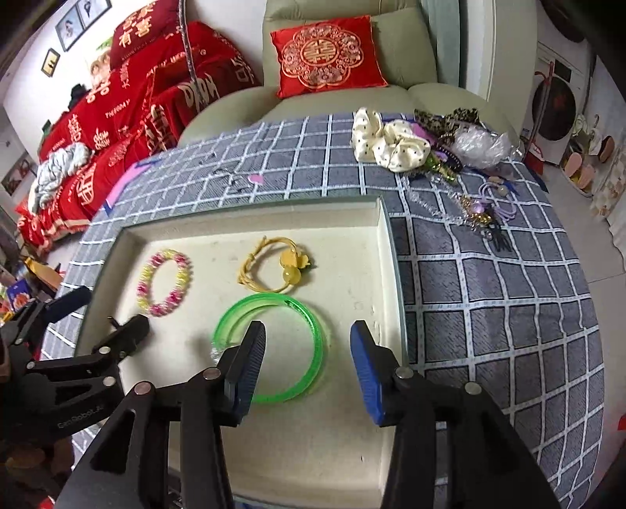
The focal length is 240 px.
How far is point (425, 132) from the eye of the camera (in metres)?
0.252

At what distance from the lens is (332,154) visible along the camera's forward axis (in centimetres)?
26.9

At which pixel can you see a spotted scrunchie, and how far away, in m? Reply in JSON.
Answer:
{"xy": [385, 143], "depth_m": 0.216}

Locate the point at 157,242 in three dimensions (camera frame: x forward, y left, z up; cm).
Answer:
(23.7, 17.1, 2.8)

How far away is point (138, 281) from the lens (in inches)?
8.43

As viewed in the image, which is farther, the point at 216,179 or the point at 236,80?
the point at 236,80

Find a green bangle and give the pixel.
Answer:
(270, 349)

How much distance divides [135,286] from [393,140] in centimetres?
31.9

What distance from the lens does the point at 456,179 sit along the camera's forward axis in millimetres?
218

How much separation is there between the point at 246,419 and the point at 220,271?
12.3 cm

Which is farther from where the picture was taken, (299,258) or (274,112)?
(274,112)

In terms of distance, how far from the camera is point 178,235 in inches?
8.97

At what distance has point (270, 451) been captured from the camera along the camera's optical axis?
12.1cm

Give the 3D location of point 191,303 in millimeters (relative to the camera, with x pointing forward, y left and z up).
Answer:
(187, 98, -31)

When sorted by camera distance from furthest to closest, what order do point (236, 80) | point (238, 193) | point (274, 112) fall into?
point (236, 80) > point (274, 112) > point (238, 193)

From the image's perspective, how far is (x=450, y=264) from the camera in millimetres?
168

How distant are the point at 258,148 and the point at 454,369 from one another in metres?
0.341

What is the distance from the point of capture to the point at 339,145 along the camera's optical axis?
0.912 feet
